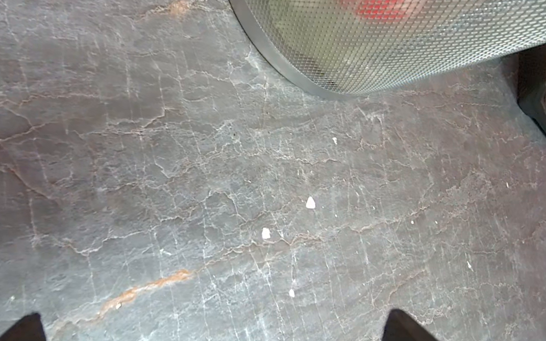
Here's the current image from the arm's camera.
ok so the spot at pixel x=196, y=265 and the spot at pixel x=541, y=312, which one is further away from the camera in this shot spot at pixel x=541, y=312
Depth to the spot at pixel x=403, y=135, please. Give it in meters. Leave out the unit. 0.367
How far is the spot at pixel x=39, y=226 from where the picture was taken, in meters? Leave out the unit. 0.161
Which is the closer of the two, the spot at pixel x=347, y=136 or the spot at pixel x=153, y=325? spot at pixel x=153, y=325
